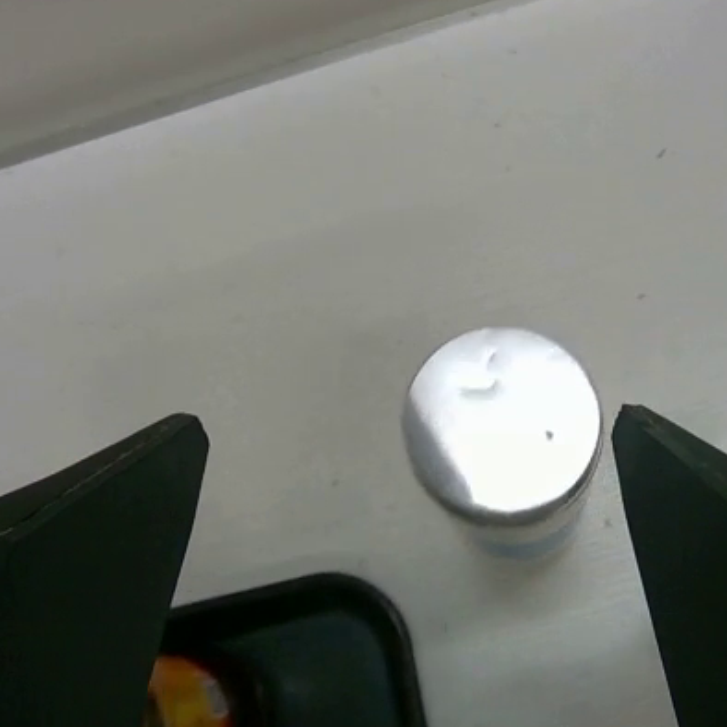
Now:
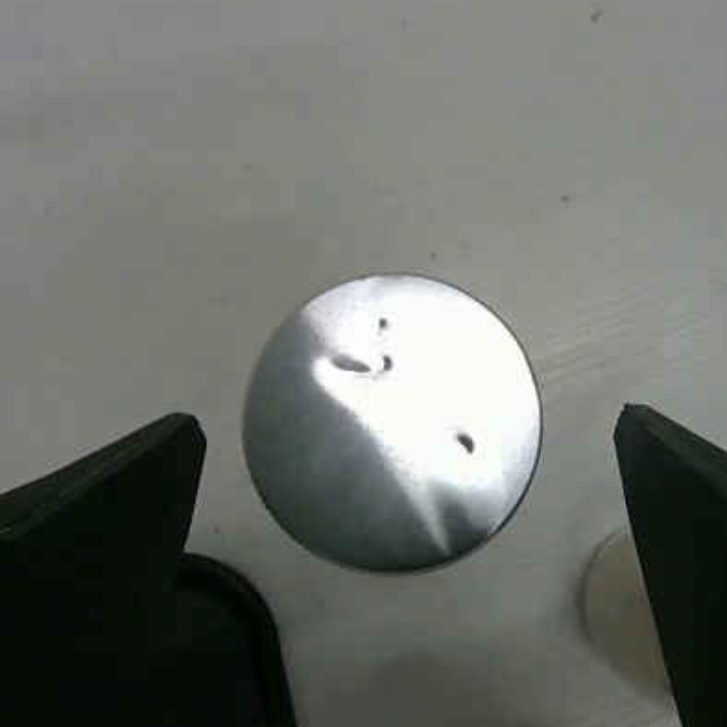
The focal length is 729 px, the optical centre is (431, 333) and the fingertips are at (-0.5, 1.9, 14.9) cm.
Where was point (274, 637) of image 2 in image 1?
[408, 650]
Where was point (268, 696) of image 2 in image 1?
[404, 698]
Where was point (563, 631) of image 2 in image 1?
[651, 658]
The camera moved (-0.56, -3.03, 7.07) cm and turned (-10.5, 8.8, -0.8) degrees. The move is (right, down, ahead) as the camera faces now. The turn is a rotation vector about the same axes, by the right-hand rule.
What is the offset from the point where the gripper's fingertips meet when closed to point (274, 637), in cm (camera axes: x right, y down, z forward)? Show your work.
Same point in image 1: (408, 650)
Lens distortion: small
Without the rotation = (408, 650) rotated by (10.5, -8.8, 0.8) degrees = (296, 504)
Parallax in y = 504 - 637 = -133 px
Pixels from centre = 504 - 333 = 171 px
Depth = (focal length * move down - pixels from centre * move ahead) / parallax = (729 * (-3.03) - 171 * 7.07) / (-133) = (-2208.87 - 1208.97) / (-133) = -3417.84 / (-133) = 25.7 cm
Right of the camera = (x - centre x) * depth / focal length = (274 - 431) * 25.7 / 729 = -5.5 cm
Down from the camera = (y - centre y) * depth / focal length = (637 - 333) * 25.7 / 729 = 10.7 cm
From the fingertips = (right, down, depth) - fingertips = (-5.5, 10.7, 25.7) - (-0.5, 1.9, 14.9) = (-5.0, 8.8, 10.8) cm
Between the fingers? no
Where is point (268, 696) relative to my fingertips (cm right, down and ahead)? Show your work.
Same point in image 1: (404, 698)
Lens distortion: small
Without the rotation = (404, 698) rotated by (10.5, -8.8, 0.8) degrees = (292, 547)
Parallax in y = 547 - 696 = -149 px
Pixels from centre = 547 - 333 = 214 px
Depth = (focal length * move down - pixels from centre * move ahead) / parallax = (729 * (-3.03) - 214 * 7.07) / (-149) = (-2208.87 - 1512.98) / (-149) = -3721.85 / (-149) = 25.0 cm
Right of the camera ≈ -5.7 cm
Down from the camera ≈ 12.6 cm
From the fingertips = (right, down, depth) - fingertips = (-5.7, 12.6, 25.0) - (-0.5, 1.9, 14.9) = (-5.2, 10.7, 10.1) cm
Between the fingers? no
